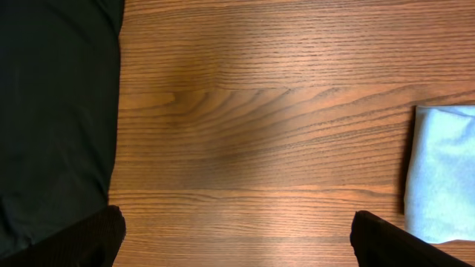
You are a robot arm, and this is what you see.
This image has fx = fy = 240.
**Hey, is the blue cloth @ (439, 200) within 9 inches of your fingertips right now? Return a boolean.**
false

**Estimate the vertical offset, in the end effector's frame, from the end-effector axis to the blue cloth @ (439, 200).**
down: 4.6 inches

